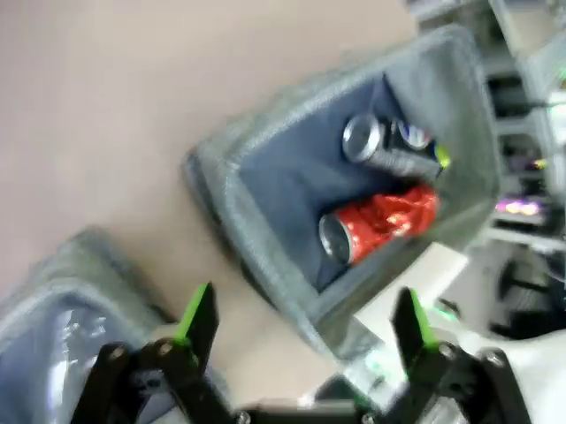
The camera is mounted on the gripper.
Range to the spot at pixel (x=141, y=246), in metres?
That's 0.254 metres.
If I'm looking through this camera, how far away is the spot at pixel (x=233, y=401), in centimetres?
Approximately 30.9 centimetres.
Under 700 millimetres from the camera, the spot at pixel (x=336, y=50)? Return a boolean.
True
